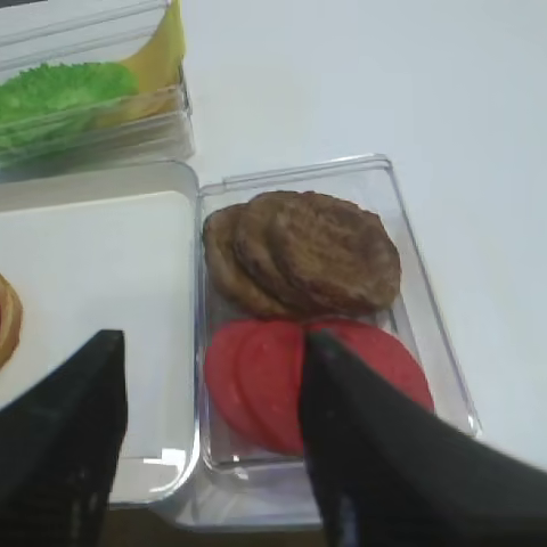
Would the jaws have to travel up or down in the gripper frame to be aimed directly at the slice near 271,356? Down
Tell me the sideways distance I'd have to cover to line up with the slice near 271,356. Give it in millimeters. Right: 33 mm
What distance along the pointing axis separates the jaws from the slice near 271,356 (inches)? 6.4 in
